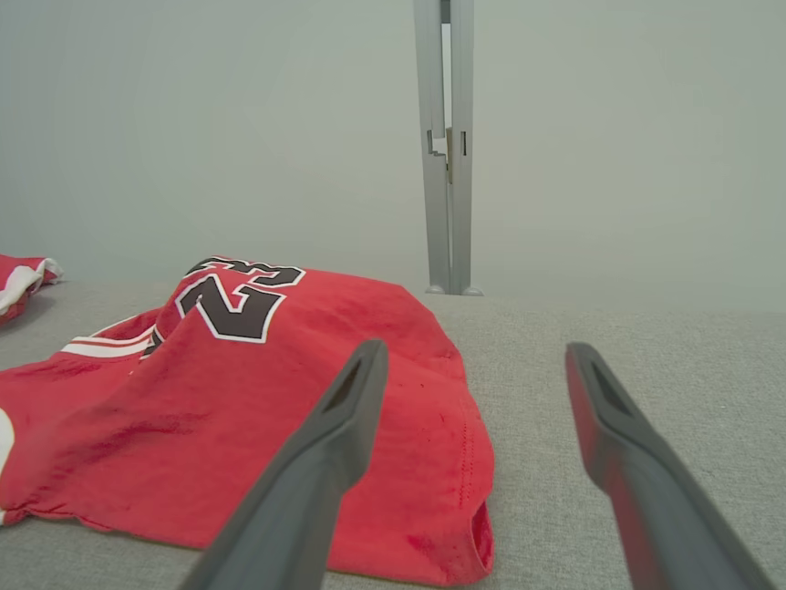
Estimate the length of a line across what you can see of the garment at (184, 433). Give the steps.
Physical size ≈ 16.1 cm
Edges: (184, 277), (184, 545)
Size in pixels = 545 - 277 = 268 px
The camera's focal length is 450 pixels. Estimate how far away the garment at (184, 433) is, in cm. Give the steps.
Distance from the camera = focal length × physical size / size in pixels = 450 × 16.1 / 268 = 27.0 cm
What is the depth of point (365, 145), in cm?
71.4
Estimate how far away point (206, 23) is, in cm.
66.0
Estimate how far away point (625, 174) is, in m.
0.68
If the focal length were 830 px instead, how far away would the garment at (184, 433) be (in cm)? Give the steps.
Distance from the camera = focal length × physical size / size in pixels = 830 × 16.1 / 268 = 49.9 cm
